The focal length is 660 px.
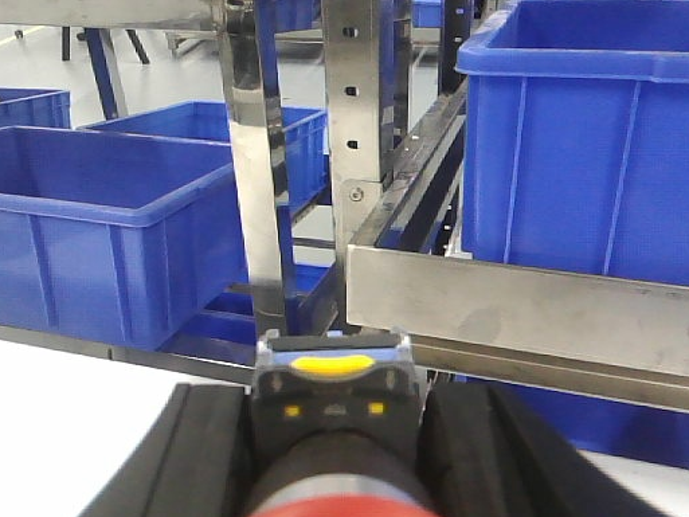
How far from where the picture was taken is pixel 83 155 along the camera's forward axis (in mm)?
1067

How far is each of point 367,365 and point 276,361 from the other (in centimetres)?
1.7

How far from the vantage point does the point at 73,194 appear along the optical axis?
109.4 cm

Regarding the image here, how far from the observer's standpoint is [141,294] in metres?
0.72

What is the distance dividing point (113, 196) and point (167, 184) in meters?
0.10

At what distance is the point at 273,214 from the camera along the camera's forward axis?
2.077 feet

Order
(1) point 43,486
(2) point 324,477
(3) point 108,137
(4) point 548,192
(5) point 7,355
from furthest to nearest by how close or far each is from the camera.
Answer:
1. (3) point 108,137
2. (5) point 7,355
3. (1) point 43,486
4. (4) point 548,192
5. (2) point 324,477

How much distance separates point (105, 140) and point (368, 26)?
645 millimetres

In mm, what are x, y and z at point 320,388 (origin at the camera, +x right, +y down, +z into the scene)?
(-4, 22, 112)

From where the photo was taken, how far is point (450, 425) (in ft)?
0.35

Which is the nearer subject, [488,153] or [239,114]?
[488,153]

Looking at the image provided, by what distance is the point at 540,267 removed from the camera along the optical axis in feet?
1.58

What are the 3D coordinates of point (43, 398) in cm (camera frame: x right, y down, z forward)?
(-28.3, 13.2, 62.9)

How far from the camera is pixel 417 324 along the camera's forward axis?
522 mm

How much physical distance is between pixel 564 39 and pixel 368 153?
0.36 meters

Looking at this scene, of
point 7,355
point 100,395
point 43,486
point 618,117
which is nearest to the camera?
point 618,117

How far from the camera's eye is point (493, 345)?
0.51 m

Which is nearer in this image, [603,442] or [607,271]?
[607,271]

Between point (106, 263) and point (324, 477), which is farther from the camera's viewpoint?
point (106, 263)

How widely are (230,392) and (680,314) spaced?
42.3 centimetres

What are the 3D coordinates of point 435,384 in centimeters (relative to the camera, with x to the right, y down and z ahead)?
(1.7, 2.3, 12.3)

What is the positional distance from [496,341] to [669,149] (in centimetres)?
17.9

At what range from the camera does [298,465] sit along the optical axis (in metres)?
0.10
